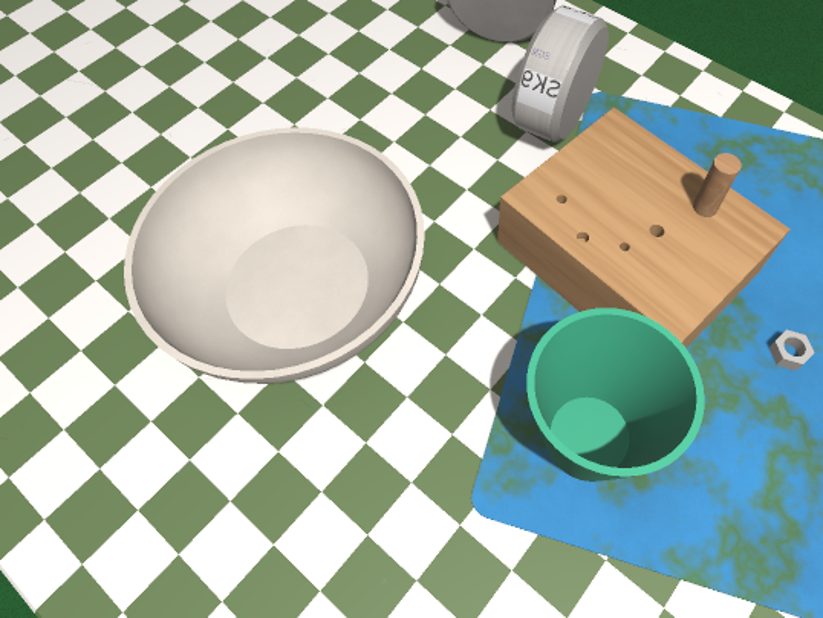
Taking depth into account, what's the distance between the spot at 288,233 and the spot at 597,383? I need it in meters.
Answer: 0.218
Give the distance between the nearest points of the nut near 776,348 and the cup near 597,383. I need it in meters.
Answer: 0.094
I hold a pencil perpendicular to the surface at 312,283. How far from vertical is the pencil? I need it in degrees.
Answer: 0
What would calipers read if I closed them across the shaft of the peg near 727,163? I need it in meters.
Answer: 0.014
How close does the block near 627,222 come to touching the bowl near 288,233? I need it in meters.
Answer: 0.048
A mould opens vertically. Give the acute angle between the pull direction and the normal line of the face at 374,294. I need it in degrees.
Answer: 39
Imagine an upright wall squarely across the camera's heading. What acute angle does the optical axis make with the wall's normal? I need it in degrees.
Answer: 63
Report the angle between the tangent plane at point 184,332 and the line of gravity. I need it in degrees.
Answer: 35
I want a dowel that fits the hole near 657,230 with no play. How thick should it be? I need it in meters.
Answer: 0.009
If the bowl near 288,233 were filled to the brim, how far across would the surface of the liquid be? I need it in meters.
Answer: 0.157
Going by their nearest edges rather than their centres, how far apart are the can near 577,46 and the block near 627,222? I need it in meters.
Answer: 0.019
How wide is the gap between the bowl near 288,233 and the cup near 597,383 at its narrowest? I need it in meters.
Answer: 0.079
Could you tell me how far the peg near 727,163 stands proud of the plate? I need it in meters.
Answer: 0.040
